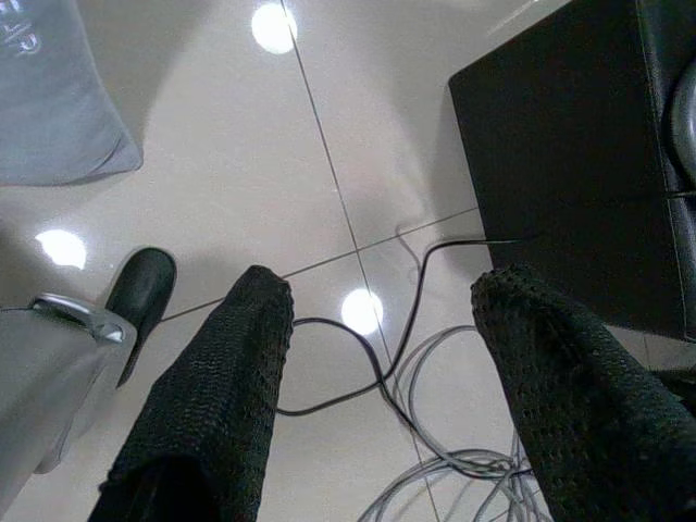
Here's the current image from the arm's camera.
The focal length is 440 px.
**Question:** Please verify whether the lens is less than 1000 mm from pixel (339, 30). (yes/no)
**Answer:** Yes.

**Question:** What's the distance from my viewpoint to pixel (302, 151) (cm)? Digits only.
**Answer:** 66.9

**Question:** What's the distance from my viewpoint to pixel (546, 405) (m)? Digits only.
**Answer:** 0.074

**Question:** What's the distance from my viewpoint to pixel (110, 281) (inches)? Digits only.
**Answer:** 23.9

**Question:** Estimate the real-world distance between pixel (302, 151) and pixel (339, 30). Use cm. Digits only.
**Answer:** 19.9

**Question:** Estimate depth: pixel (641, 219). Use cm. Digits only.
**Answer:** 49.2

